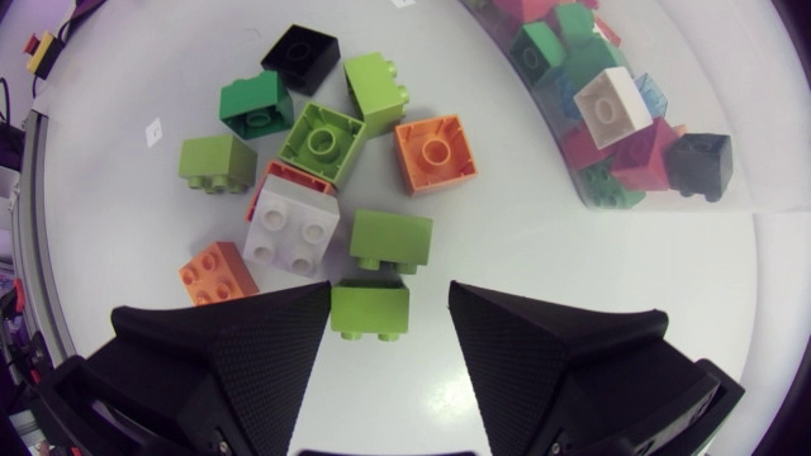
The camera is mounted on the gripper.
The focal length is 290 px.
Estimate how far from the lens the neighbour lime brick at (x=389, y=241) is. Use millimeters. 114 millimeters.
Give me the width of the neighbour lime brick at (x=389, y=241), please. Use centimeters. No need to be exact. 2 centimeters.
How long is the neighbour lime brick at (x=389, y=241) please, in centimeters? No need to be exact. 3 centimeters.
